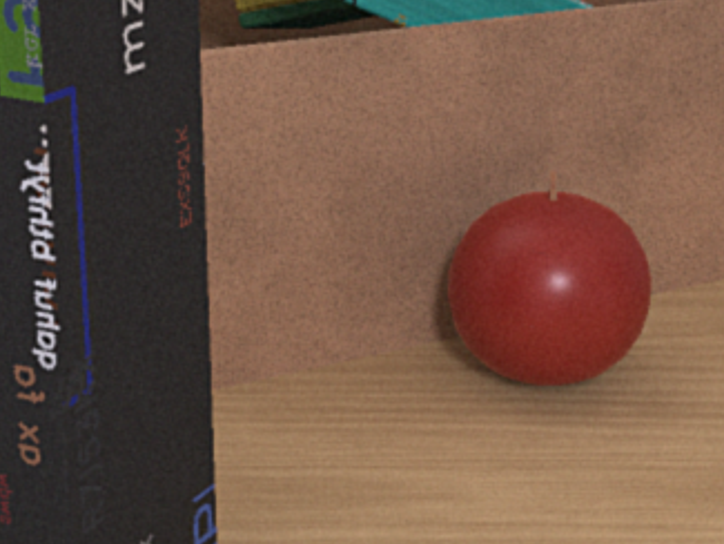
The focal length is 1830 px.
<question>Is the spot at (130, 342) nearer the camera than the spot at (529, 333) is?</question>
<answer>yes</answer>
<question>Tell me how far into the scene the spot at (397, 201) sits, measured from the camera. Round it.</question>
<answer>66cm</answer>
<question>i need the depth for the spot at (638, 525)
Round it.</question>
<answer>56cm</answer>
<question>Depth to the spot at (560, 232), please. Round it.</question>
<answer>62cm</answer>
